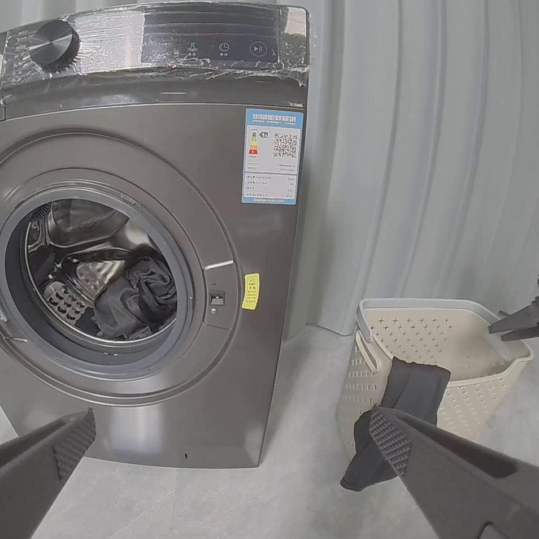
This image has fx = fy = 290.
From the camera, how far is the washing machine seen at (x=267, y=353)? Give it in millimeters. 446 millimeters
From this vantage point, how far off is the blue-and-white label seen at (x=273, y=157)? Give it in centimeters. 33.0 centimeters
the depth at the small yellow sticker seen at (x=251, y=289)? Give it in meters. 0.398 meters
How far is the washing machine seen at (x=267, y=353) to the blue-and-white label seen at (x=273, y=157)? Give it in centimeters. 29.0 centimeters
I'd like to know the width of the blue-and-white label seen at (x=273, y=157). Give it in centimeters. 6.5 centimeters
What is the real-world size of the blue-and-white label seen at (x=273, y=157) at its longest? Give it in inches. 4.3 inches
